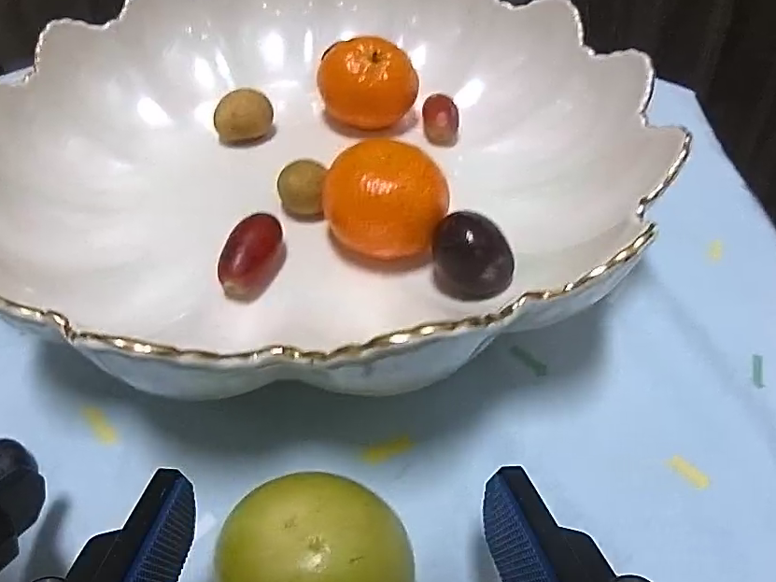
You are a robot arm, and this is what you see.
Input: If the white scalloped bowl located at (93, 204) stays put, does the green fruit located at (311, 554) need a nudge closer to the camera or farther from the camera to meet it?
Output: farther
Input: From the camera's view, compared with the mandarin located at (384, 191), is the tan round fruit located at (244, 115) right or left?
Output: left
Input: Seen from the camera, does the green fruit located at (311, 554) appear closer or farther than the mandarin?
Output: closer
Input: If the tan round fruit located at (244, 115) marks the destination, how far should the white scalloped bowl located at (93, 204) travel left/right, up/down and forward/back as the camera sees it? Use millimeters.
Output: right 65 mm; up 43 mm; forward 15 mm
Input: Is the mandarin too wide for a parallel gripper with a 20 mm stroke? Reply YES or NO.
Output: YES
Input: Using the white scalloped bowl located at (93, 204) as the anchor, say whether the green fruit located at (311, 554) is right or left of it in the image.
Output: right
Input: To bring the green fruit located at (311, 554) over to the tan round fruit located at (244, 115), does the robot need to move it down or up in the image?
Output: up
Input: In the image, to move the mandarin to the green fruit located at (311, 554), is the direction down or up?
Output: down
